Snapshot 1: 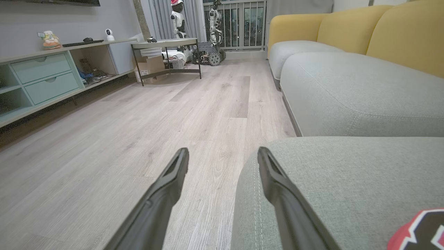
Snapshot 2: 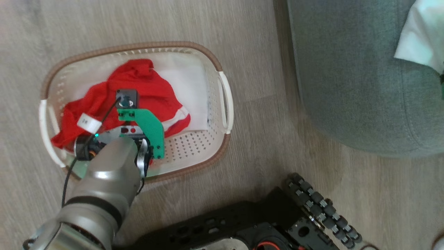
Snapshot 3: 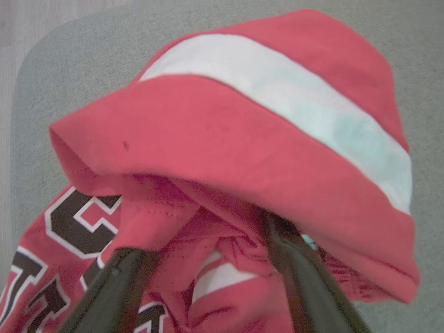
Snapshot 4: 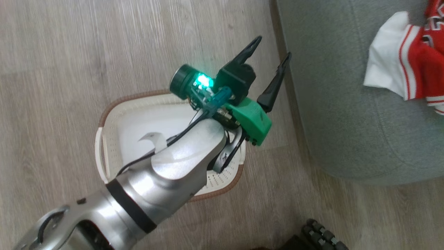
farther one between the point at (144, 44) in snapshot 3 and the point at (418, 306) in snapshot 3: the point at (144, 44) in snapshot 3
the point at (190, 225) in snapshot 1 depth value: 0.57m
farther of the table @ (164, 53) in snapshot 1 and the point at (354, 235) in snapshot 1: the table @ (164, 53) in snapshot 1
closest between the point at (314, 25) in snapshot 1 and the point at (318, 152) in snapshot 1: the point at (318, 152) in snapshot 1
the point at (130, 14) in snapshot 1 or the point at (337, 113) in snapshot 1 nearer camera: the point at (337, 113) in snapshot 1
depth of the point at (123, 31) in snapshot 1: 2.38m
